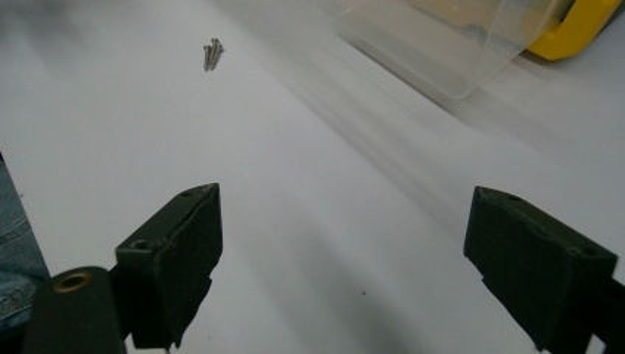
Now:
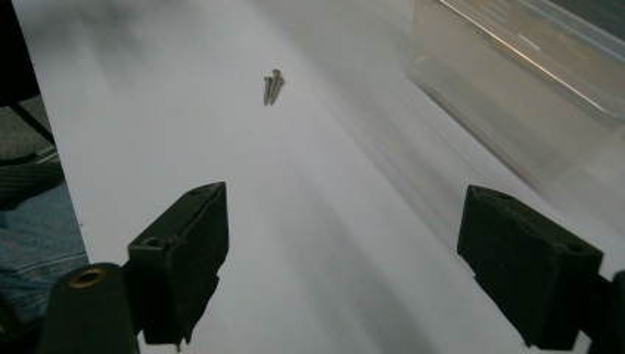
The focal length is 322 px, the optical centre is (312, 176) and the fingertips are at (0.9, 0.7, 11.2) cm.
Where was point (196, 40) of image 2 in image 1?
[135, 22]
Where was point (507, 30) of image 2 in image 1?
out of view
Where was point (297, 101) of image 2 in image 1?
[237, 65]
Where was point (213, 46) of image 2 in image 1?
[151, 25]
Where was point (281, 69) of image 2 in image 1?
[219, 38]
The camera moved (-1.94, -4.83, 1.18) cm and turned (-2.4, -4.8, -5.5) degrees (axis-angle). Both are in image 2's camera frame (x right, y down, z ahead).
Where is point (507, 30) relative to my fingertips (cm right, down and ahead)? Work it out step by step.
Match in image 1: out of view, so can't triangulate
Depth by eye ≈ 23.6 cm
Right of the camera ≈ 14.5 cm
Down from the camera ≈ -10.9 cm
Offset = (right, down, depth) − fingertips = (14.5, -10.9, 23.6) − (0.9, 0.7, 11.2) = (13.6, -11.6, 12.4) cm
Between the fingers? no
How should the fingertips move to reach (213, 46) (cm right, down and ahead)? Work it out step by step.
Match in image 1: (151, 25)
Lens distortion: small
Without the rotation = (151, 25) rotated by (2.4, 4.8, 5.5) degrees = (196, 1)
Parallax in y = 1 − 46 = -45 px
Pixels from centre = 1 − 176 = -175 px
Depth = (focal length × move down − pixels from centre × move ahead) / parallax = (322 × (-4.83) − (-175) × 1.18) / (-45) = (-1555.26 − (-206.5)) / (-45) = -1348.76 / (-45) = 30.0 cm
Right of the camera = (x − centre x) × depth / focal length = (213 − 312) × 30.0 / 322 = -9.2 cm
Down from the camera = (y − centre y) × depth / focal length = (46 − 176) × 30.0 / 322 = -12.1 cm
Offset = (right, down, depth) − fingertips = (-9.2, -12.1, 30.0) − (0.9, 0.7, 11.2) = (-10.1, -12.8, 18.8) cm
Between the fingers? no
